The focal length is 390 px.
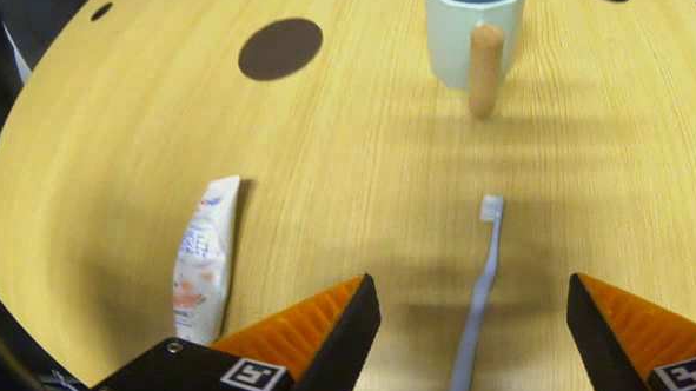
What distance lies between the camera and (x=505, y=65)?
10.64 inches

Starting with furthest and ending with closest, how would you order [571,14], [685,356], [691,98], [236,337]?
[571,14]
[691,98]
[236,337]
[685,356]

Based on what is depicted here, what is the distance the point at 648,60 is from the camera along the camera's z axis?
0.832 ft

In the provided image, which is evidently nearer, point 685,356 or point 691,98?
point 685,356

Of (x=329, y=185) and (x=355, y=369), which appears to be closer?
(x=355, y=369)

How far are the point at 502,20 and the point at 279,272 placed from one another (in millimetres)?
254

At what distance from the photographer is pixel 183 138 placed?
1.116ft

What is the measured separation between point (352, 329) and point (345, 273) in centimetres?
12.5

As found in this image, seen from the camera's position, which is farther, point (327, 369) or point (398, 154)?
point (398, 154)

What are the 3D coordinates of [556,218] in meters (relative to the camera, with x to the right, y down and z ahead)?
(0.140, 0.023, 0.231)

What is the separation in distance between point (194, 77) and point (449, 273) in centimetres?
33.4

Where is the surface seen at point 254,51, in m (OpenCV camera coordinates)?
(-0.107, -0.162, 0.366)

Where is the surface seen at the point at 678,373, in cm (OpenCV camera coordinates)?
(7.1, 5.7, 5.6)

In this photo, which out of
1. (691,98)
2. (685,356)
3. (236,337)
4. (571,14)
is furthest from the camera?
(571,14)

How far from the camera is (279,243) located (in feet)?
0.91

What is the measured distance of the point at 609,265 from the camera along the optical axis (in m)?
0.21

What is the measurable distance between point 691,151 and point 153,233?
469mm

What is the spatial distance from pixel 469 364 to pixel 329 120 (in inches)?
9.11

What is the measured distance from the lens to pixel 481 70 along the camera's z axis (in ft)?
0.70

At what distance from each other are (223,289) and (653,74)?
42.2 cm

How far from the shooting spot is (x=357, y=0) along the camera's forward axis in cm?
36.8

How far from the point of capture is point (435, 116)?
0.29 meters

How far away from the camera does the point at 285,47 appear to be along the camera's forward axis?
35.8 centimetres
